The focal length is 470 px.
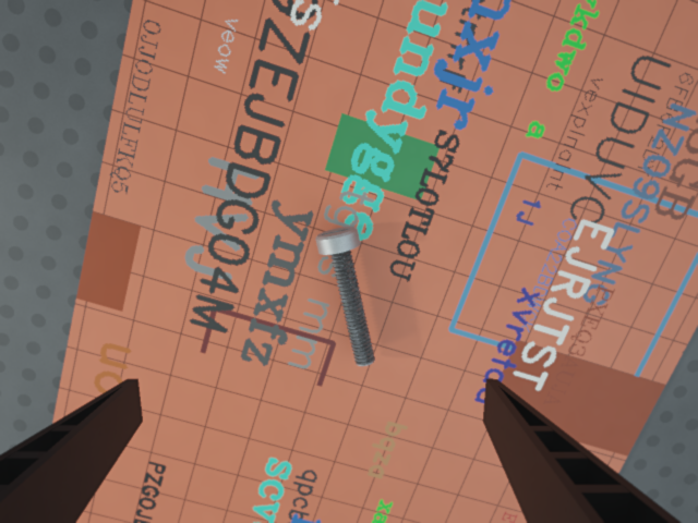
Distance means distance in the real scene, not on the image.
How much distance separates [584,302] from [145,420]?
0.272m

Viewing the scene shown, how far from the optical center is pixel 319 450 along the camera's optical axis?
0.960 feet

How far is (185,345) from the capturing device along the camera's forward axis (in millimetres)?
274

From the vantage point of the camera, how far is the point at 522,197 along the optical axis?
0.838 ft

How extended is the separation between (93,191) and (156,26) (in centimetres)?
9.2

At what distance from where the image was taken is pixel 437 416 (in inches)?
11.33

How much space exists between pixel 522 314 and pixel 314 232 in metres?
0.130

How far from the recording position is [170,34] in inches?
9.19

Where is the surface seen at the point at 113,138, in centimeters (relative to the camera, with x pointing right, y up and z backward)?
(-12.4, 6.5, -24.5)

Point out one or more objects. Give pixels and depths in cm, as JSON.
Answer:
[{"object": "bolt", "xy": [349, 293], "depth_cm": 25.0}]

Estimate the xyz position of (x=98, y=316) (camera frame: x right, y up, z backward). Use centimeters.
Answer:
(-14.4, -3.2, -26.9)

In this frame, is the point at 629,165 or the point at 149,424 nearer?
the point at 629,165

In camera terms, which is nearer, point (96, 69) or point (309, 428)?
point (96, 69)

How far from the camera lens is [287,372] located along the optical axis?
27.9 cm

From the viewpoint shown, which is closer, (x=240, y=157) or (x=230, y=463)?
(x=240, y=157)

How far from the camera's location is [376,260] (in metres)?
0.263

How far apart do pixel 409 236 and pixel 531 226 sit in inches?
2.68

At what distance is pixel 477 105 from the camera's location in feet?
0.798
